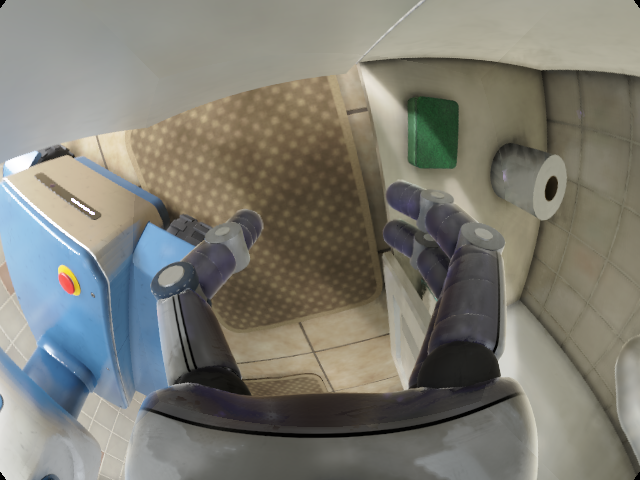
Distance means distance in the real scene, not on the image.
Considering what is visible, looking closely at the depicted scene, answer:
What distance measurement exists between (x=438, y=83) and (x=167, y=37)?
0.326 meters

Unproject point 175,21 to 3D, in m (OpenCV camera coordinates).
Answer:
(-0.060, -0.091, 0.056)

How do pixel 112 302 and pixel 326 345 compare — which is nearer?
pixel 112 302

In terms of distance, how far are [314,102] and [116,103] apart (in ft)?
1.023

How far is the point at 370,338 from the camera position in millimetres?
651

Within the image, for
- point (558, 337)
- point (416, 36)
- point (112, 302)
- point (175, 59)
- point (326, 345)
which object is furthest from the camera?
point (326, 345)

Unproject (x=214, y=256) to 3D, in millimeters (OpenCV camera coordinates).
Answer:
(-44, 7, 92)

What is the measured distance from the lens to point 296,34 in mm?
109

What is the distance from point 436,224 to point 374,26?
130mm

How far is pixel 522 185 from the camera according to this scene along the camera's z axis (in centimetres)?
25.0

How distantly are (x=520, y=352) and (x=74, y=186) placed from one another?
3.048ft

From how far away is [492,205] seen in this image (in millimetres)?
346

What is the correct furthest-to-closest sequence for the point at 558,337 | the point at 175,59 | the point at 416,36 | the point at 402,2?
the point at 558,337 > the point at 416,36 > the point at 175,59 > the point at 402,2

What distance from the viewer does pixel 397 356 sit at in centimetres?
44.3

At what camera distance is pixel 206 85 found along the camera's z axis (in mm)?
173

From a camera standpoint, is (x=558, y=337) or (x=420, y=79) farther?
(x=558, y=337)

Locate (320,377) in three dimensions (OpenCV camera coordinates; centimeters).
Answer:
(0.2, 47.0, 72.2)

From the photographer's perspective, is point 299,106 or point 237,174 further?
point 237,174

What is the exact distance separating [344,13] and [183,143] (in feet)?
1.265

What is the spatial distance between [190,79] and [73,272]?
0.886ft

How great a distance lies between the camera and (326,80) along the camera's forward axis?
0.339 metres

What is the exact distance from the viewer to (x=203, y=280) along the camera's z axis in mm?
85

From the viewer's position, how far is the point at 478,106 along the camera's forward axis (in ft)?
0.876
